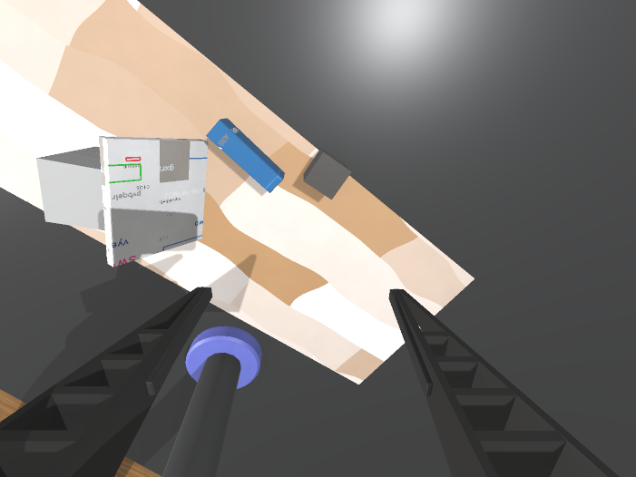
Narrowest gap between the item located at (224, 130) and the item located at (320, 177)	1.8 centimetres
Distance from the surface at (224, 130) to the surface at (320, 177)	9.2 centimetres
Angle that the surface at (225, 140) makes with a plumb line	90°
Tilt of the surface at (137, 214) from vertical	32°
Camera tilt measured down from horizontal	66°
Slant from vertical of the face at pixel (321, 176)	90°
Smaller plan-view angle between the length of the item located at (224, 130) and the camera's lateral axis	45°
